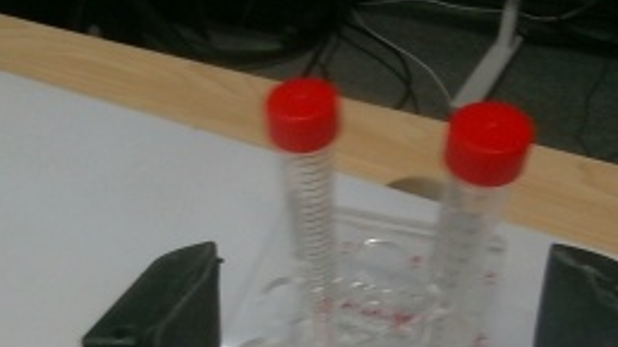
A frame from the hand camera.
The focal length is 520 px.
(1) Quick check: width of the red cap at pixel (492,125)? A rough figure will do.
Solution: Something like 2 cm.
(2) Compute the depth of the red cap at pixel (492,125) in camera coordinates. A rough figure will do.
Solution: The camera is 13 cm from the red cap at pixel (492,125).
